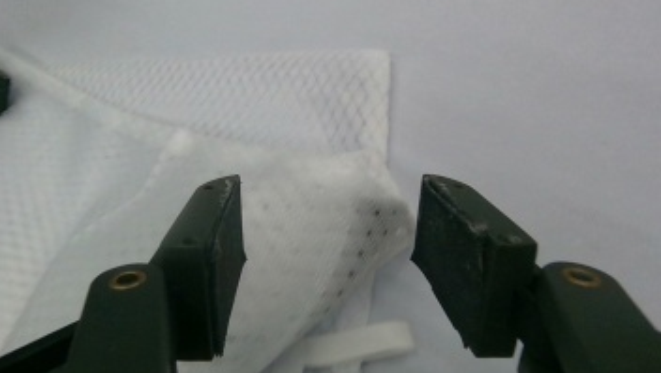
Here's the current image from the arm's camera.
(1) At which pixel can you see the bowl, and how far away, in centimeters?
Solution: I don't see any bowl in this image.
